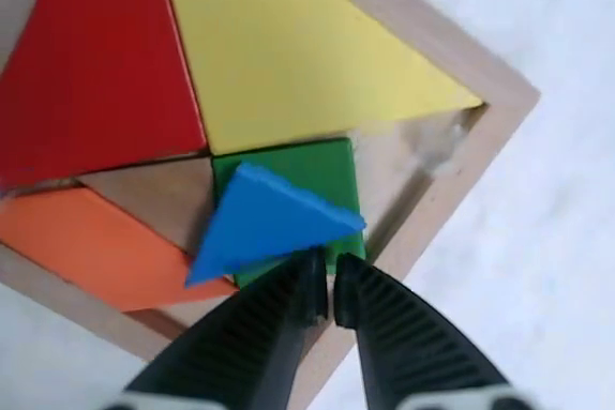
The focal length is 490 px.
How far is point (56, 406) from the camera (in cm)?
15.6
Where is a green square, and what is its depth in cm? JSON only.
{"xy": [305, 168], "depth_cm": 12.6}
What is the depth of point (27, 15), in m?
0.118
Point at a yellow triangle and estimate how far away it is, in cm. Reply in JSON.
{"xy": [280, 50], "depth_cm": 11.9}
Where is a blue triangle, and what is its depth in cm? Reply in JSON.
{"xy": [258, 226], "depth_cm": 12.7}
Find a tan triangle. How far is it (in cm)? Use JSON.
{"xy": [155, 200], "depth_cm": 12.7}
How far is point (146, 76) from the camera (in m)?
0.120
